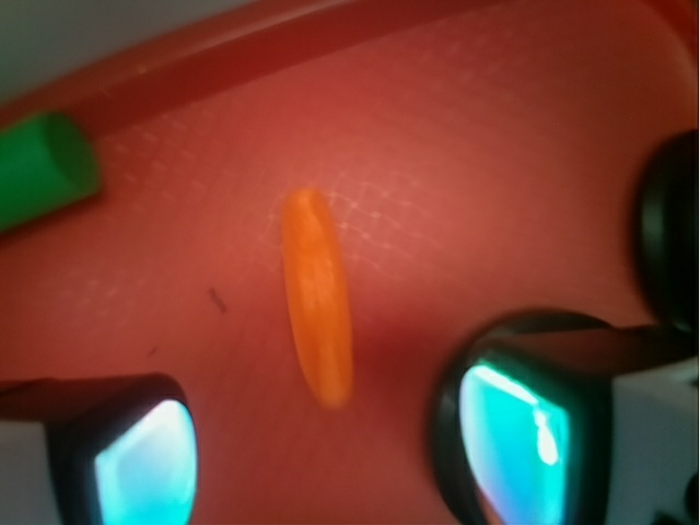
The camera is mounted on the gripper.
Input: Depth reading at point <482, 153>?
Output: Approximately 12.9 cm.
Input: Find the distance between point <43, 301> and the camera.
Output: Estimated at 12.5 cm.
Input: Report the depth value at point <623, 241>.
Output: 13.2 cm from the camera.
